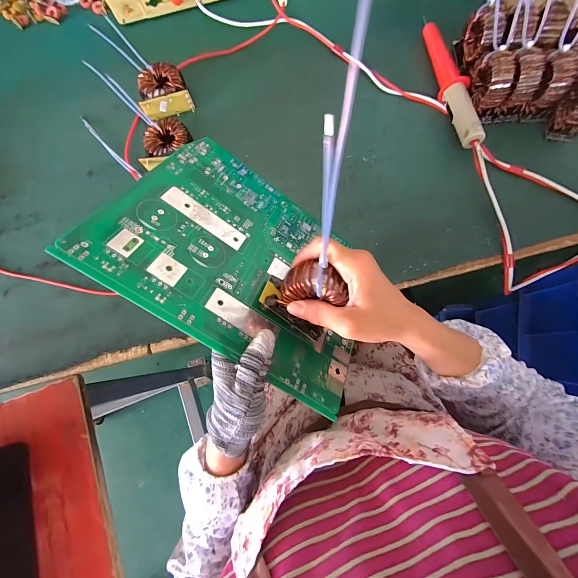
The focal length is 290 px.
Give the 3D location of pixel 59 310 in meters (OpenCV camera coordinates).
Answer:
(-0.326, 0.030, 0.414)

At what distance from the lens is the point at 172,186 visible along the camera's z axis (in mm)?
295

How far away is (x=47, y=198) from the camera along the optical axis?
456 millimetres

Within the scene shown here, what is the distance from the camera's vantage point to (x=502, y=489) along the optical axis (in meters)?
0.191

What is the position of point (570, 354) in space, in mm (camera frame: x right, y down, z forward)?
(500, 115, 511)

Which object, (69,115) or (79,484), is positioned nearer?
(79,484)

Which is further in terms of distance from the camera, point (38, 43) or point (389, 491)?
point (38, 43)

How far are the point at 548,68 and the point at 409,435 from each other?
1.626ft

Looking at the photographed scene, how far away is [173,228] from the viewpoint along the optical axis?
276 millimetres

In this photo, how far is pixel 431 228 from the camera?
406 mm

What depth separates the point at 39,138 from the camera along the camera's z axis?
0.471 meters

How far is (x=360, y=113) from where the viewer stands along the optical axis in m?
0.455

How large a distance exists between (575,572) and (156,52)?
817mm

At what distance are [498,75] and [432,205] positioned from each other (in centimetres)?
18.7

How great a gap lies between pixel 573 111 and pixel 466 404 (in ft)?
1.367

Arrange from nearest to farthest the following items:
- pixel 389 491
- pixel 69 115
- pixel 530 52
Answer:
pixel 389 491 < pixel 530 52 < pixel 69 115

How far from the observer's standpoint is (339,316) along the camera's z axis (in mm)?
251

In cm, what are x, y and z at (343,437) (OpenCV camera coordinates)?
(4.8, 13.1, 25.9)

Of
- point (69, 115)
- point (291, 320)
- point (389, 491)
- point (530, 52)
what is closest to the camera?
point (389, 491)

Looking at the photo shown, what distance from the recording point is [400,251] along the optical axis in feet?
1.348

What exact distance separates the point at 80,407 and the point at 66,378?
1.81 inches

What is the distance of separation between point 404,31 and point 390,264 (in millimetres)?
421

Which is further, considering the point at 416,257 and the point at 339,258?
the point at 416,257
